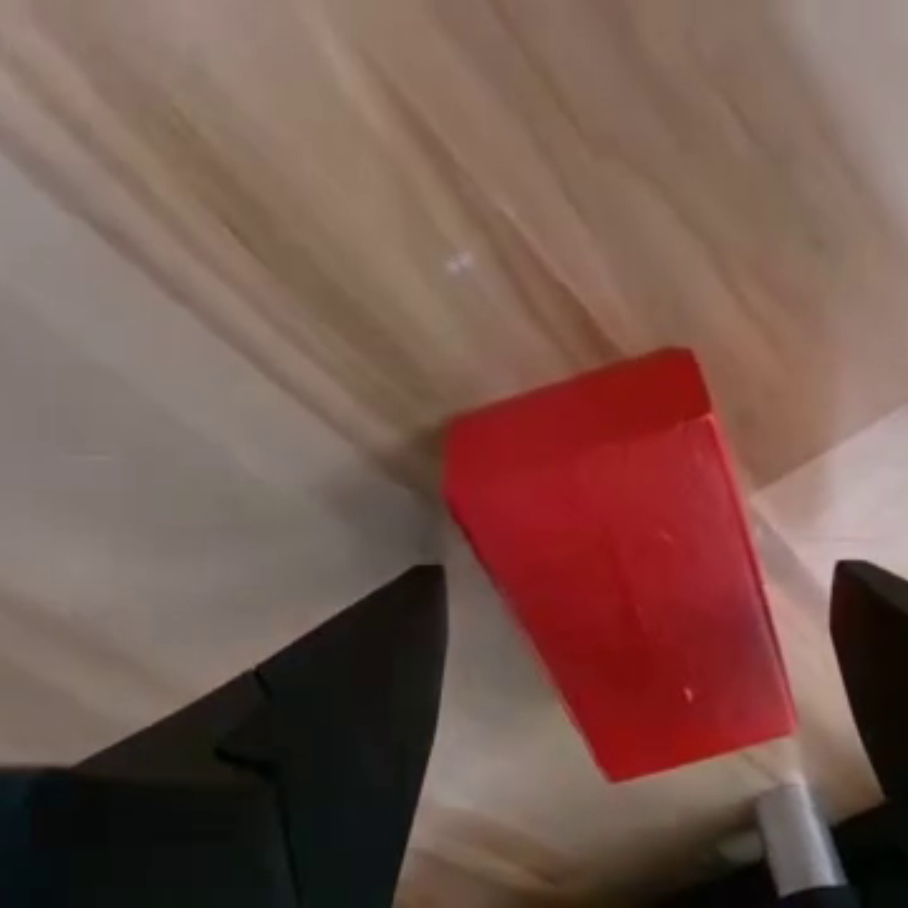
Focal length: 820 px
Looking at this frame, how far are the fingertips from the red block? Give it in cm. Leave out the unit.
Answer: 1.7
